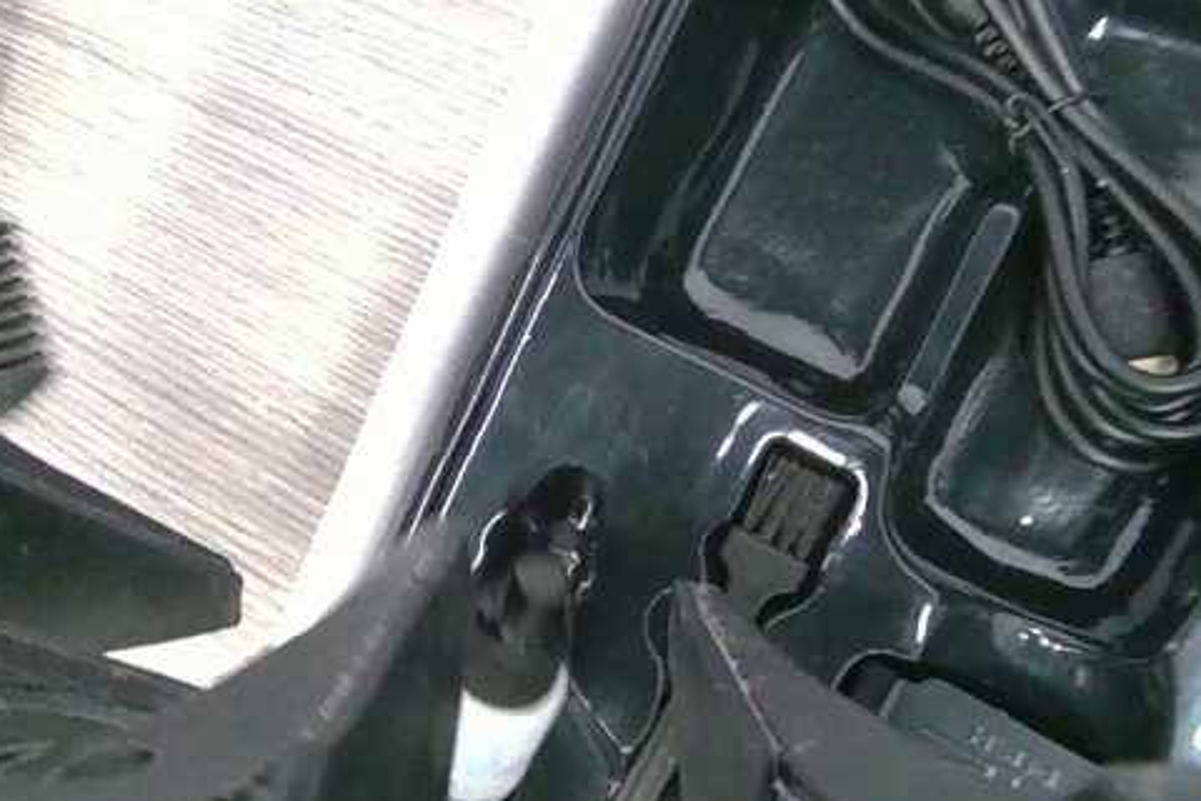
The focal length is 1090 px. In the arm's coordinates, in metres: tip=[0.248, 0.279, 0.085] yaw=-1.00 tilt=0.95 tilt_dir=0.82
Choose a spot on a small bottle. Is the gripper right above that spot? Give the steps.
Small bottle: pixel (511, 702)
Going straight down, the gripper lands at: (587, 593)
Error right in the image ~ -0.012 m
Error up in the image ~ -0.017 m
Image right, in the arm's axes = (cos(yaw), sin(yaw)) = (cos(-1.00), sin(-1.00)) = (0.540, -0.841)
Image up, in the arm's axes = (-sin(yaw), cos(yaw)) = (0.841, 0.540)
Move = error right * image right + error up * image up = -0.012 * (0.540, -0.841) + (-0.017) * (0.841, 0.540) = (-0.021, 0.001) m
Goal = tip + move = (0.248, 0.279) + (-0.021, 0.001) = (0.227, 0.280) m
Length of the move = sqrt((-0.021)**2 + 0.001**2) = 0.021 m
Lined up (within 0.02 m)? 0.021 >= 0.02, so no
